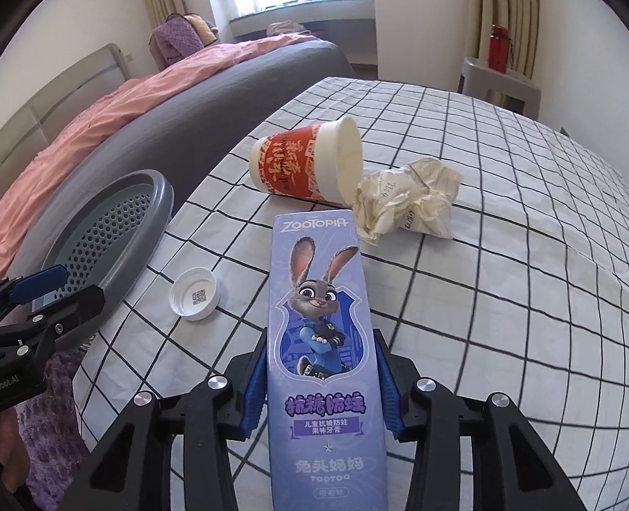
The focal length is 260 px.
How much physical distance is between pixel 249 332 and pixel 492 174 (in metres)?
0.277

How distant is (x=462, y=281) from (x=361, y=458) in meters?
0.134

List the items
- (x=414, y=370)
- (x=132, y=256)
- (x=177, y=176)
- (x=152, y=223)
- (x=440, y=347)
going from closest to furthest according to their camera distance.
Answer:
(x=414, y=370)
(x=440, y=347)
(x=132, y=256)
(x=152, y=223)
(x=177, y=176)

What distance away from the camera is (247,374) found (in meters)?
0.082

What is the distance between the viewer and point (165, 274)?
0.191m

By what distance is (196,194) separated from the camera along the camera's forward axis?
0.805ft

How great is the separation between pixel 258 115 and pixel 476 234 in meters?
0.637

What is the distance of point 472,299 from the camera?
0.148 meters

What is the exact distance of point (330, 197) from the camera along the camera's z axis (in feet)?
0.601

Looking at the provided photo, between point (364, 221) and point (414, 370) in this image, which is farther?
point (364, 221)

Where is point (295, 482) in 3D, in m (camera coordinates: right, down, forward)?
(-0.008, 0.079, 0.064)

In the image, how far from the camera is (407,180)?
17.6 centimetres

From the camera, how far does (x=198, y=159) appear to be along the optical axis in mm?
505

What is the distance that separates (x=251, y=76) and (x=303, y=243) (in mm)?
675

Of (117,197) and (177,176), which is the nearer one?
(117,197)

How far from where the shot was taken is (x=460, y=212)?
0.192 metres

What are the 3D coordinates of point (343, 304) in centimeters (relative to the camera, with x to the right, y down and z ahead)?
(1.2, 2.0, 10.6)

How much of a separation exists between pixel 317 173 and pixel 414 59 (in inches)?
73.64

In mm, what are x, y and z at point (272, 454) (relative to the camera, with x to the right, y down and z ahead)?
(-16, 71, 72)

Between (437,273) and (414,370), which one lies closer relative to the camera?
(414,370)

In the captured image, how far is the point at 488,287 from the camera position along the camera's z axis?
150 mm

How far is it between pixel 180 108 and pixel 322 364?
60.2cm

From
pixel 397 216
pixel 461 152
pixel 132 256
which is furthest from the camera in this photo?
pixel 461 152
